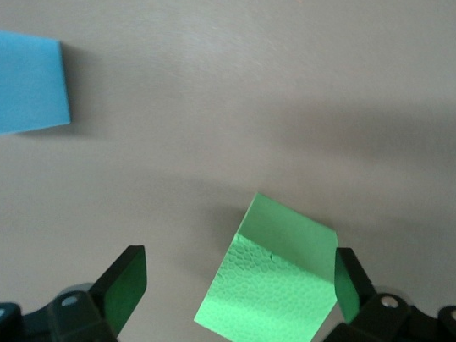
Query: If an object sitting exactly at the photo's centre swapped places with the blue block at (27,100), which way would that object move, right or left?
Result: left
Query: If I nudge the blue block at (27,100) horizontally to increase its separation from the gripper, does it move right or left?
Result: left
